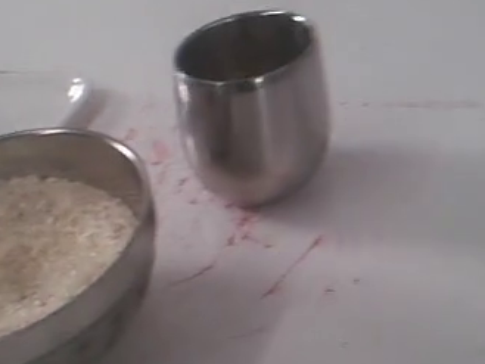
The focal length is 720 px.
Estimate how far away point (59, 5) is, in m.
0.64
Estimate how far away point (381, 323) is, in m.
0.32
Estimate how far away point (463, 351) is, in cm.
30.1
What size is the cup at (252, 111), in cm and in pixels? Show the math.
Real size: about 9.7 cm
Edges: (237, 15), (268, 203)
Apparent size = sqrt((268 - 237)^2 + (203 - 15)^2) = 191 px
